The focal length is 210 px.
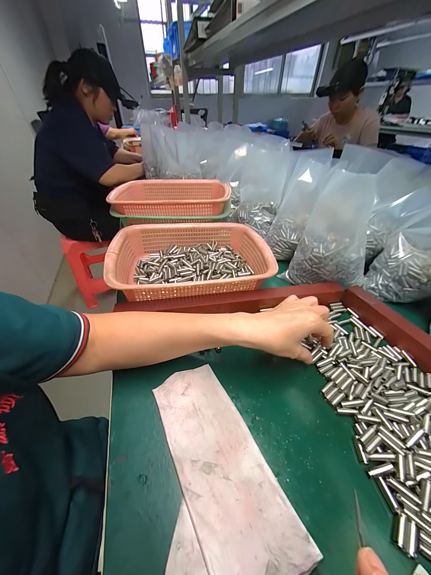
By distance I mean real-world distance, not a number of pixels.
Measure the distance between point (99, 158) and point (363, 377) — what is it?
1.14 meters

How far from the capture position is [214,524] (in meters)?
0.19

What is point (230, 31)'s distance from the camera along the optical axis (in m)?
0.70

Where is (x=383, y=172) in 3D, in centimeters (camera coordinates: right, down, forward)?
(32.8, -22.4, 41.2)

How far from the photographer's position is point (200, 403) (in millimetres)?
263

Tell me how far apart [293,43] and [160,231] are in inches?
36.45

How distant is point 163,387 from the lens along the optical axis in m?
0.28

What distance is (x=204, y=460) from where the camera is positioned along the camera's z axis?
0.726ft

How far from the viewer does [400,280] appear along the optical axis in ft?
1.24

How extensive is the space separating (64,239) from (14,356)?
1219 millimetres

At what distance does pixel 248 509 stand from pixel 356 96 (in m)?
1.64

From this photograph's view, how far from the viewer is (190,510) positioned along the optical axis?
190 millimetres

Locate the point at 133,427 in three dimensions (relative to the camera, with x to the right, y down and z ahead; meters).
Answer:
(-0.095, 0.161, 0.243)

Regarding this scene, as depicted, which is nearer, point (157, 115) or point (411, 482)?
point (411, 482)

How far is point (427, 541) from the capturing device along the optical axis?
180 millimetres

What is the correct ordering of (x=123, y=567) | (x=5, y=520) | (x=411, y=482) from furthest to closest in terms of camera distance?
(x=411, y=482) → (x=123, y=567) → (x=5, y=520)

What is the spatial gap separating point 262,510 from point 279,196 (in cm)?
54.8

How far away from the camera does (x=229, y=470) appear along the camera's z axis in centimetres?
21.5

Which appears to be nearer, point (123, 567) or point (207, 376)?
point (123, 567)

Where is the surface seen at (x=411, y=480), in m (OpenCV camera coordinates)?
(0.192, 0.188, 0.207)

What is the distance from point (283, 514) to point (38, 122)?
244.3cm

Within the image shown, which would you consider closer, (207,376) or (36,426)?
(36,426)

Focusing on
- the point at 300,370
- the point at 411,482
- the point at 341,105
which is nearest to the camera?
the point at 411,482
